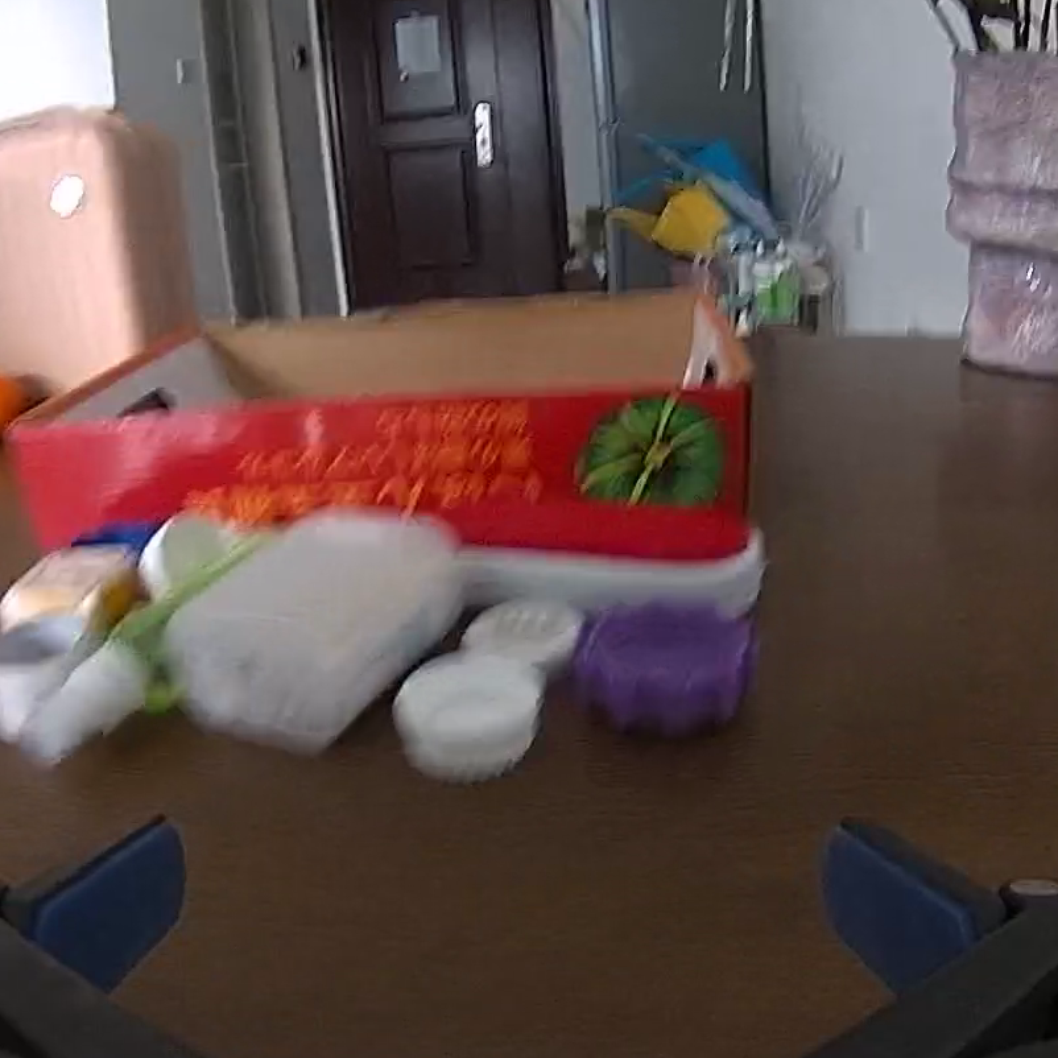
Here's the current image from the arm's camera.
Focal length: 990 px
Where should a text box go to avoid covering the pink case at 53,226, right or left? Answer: Right.
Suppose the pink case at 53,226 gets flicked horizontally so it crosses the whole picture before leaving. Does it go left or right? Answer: Right.
